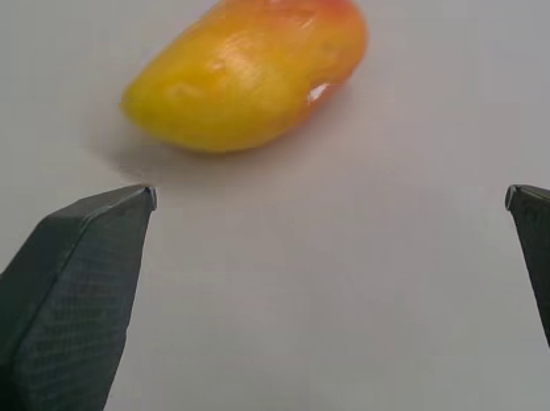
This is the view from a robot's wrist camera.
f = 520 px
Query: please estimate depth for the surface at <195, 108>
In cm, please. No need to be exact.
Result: 19 cm
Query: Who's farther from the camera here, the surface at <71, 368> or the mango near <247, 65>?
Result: The mango near <247, 65>
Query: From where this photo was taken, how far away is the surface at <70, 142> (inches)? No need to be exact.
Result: 9 in
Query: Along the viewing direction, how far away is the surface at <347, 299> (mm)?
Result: 183 mm
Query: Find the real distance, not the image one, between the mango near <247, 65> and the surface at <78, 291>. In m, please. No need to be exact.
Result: 0.14 m
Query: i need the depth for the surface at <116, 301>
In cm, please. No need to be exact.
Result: 8 cm
